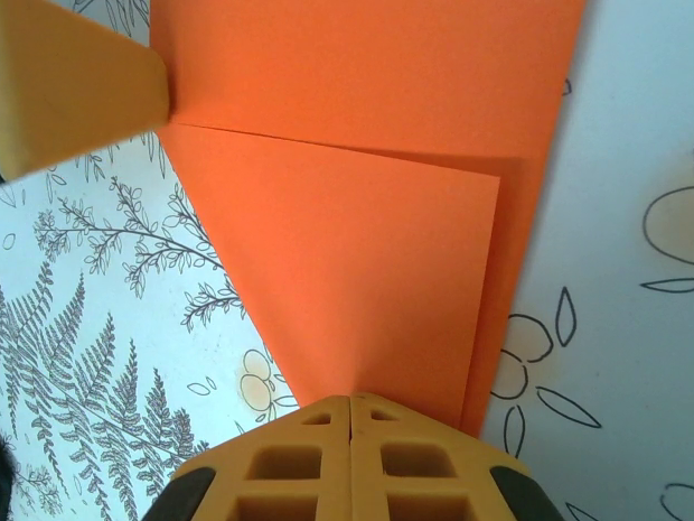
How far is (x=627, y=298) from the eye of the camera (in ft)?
0.213

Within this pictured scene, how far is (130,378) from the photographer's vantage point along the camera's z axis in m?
0.141

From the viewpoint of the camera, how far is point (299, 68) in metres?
0.087

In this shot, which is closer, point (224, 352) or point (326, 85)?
point (326, 85)

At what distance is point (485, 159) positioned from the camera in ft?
0.233

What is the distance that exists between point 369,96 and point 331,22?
0.016 m

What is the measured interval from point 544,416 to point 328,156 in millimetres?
61

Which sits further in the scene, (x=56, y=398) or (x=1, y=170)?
(x=56, y=398)

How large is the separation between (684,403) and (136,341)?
0.135 meters

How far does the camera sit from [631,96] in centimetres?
6.0

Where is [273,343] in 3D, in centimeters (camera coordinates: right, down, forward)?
(-1.7, 1.9, 10.4)

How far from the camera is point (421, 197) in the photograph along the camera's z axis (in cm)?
7.7

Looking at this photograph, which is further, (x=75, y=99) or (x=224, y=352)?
(x=224, y=352)

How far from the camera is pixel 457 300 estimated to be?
77 mm

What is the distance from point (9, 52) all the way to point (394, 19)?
67 mm

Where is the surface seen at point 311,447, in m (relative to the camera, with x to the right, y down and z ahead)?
(-0.006, 0.030, 0.072)

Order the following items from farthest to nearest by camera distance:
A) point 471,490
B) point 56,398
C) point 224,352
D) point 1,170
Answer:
point 56,398, point 224,352, point 1,170, point 471,490

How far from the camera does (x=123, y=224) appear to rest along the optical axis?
129mm

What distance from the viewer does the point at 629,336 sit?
0.066 metres

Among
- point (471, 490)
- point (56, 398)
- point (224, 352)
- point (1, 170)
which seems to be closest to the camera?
point (471, 490)

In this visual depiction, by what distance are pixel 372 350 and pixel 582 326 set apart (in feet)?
0.125

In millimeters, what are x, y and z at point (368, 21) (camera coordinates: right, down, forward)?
(4, -42, 77)

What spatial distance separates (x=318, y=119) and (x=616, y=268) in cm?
5.8
